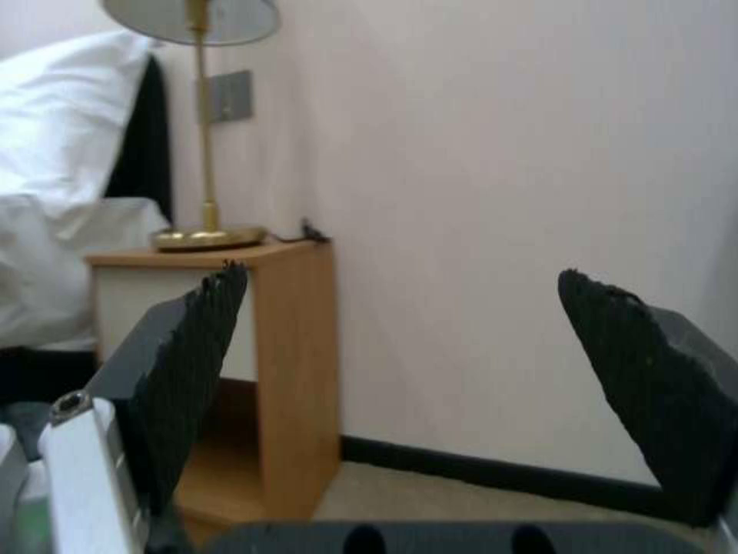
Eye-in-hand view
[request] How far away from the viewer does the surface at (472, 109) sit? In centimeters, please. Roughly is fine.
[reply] 80
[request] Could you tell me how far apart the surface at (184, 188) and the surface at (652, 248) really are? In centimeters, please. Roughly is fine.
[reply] 112
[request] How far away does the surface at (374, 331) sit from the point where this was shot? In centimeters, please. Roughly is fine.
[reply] 91
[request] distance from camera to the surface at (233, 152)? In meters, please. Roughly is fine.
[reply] 1.00
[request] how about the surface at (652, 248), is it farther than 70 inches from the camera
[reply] nope
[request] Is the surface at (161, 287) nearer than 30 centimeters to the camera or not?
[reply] nope
